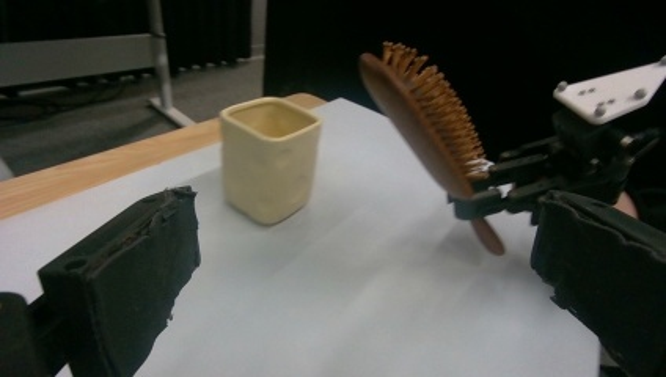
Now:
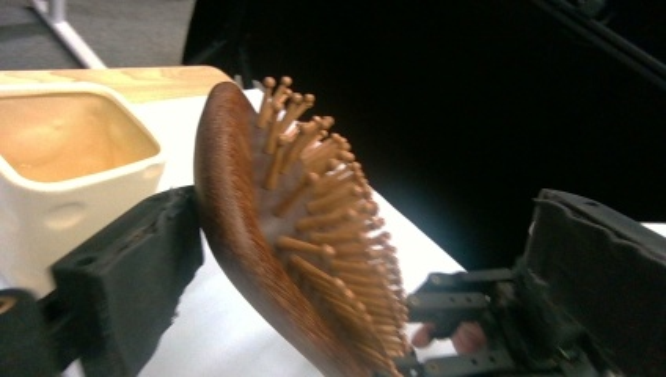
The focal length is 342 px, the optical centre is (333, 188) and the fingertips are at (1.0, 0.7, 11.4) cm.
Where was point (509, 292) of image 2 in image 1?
[557, 145]
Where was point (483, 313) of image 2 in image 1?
[544, 164]
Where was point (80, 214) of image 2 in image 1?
[289, 157]
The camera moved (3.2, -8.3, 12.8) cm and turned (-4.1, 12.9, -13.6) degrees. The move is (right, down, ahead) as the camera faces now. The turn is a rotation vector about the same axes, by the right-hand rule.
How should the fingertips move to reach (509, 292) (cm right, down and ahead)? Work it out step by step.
Match in image 1: (557, 145)
Lens distortion: small
Without the rotation = (557, 145) rotated by (4.1, -12.9, 13.6) degrees = (467, 166)
Parallax in y = 166 - 292 = -126 px
Pixels from centre = 166 - 188 = -22 px
Depth = (focal length * move down - pixels from centre * move ahead) / parallax = (342 * (-8.3) - (-22) * 12.8) / (-126) = (-2838.6 - (-281.6)) / (-126) = -2557 / (-126) = 20.3 cm
Right of the camera ~ 10.6 cm
Down from the camera ~ 6.2 cm
Offset = (right, down, depth) - fingertips = (10.6, 6.2, 20.3) - (1.0, 0.7, 11.4) = (9.6, 5.5, 8.9) cm
If I closed now, would that point be between the fingertips? no
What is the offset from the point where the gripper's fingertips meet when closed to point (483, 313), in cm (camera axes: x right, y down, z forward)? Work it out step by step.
Match in image 1: (544, 164)
Lens distortion: small
Without the rotation = (544, 164) rotated by (4.1, -12.9, 13.6) degrees = (453, 180)
Parallax in y = 180 - 313 = -133 px
Pixels from centre = 180 - 188 = -8 px
Depth = (focal length * move down - pixels from centre * move ahead) / parallax = (342 * (-8.3) - (-8) * 12.8) / (-133) = (-2838.6 - (-102.4)) / (-133) = -2736.2 / (-133) = 20.6 cm
Right of the camera = (x - centre x) * depth / focal length = (483 - 333) * 20.6 / 342 = 9.0 cm
Down from the camera = (y - centre y) * depth / focal length = (313 - 188) * 20.6 / 342 = 7.5 cm
Offset = (right, down, depth) - fingertips = (9.0, 7.5, 20.6) - (1.0, 0.7, 11.4) = (8.0, 6.8, 9.2) cm
If I closed now, would that point be between the fingertips? no
